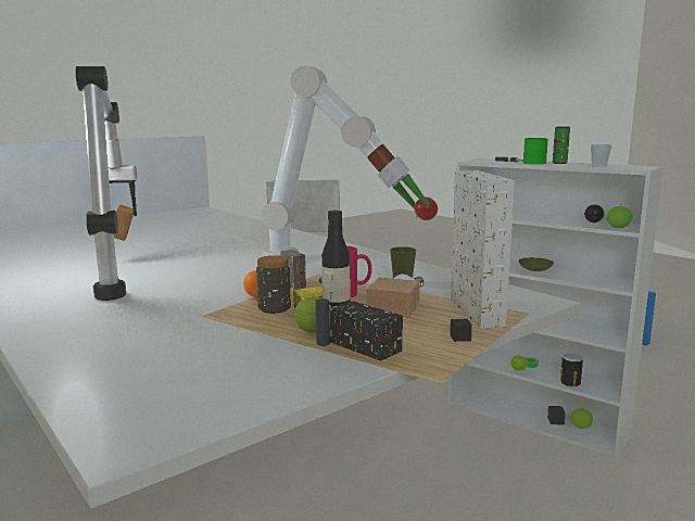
(1) Not the pixel distance, the real one: how far is the block seen at (460, 330) from the cup seen at (403, 261)? Use a full sentence.
Solution: From the block seen at (460, 330) to the cup seen at (403, 261) it is 1.2 feet.
(2) depth from camera for the point at (546, 291)
Use a full sentence.
Solution: The distance between the lens and the point at (546, 291) is 7.9 feet.
(3) What's the camera's distance to the box seen at (295, 268)? Use a full sentence.
Solution: The distance from the camera to the box seen at (295, 268) is 4.9 feet.
(4) Work out how far the cup seen at (403, 261) is from the camera's viewpoint. Use a full sentence.
Solution: The scene depth at the cup seen at (403, 261) is 4.9 feet.
(5) i need the depth for the point at (84, 195)
Use a full sentence.
Solution: In camera coordinates, the point at (84, 195) has a depth of 8.1 feet.
